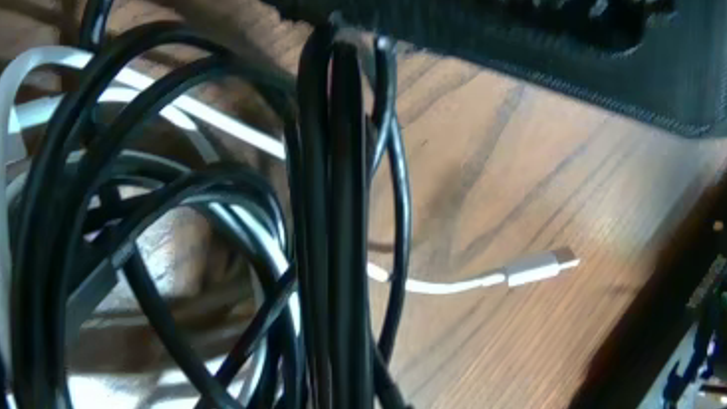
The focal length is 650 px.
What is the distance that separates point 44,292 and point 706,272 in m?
0.388

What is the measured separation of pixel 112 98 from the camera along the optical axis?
13.2 cm

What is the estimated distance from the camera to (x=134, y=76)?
5.30 inches

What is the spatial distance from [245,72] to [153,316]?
0.058 m

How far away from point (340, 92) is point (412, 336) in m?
0.168

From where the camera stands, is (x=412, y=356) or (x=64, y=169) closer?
(x=64, y=169)

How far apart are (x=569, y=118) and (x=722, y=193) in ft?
0.709

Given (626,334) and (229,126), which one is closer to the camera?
(229,126)

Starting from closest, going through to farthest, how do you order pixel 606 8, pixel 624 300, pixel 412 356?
1. pixel 606 8
2. pixel 412 356
3. pixel 624 300

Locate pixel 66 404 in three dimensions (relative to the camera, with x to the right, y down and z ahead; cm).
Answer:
(-5.4, 3.6, 11.4)

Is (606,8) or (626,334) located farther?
(626,334)

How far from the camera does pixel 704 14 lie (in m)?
0.083

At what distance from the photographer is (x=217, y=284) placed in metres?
0.172

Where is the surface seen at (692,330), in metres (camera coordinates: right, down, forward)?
(0.187, 0.072, 0.372)

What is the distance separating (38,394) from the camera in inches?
4.30

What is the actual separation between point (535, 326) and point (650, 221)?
0.371 feet

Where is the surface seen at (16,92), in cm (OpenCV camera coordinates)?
(-7.0, -2.2, 12.7)

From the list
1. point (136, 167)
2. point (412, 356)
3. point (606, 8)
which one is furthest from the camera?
point (412, 356)

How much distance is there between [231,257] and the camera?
17.3 centimetres

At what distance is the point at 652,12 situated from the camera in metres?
0.086

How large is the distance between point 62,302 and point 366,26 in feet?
0.233

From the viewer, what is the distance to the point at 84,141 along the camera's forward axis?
0.125 metres

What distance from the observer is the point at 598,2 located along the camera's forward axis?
91mm
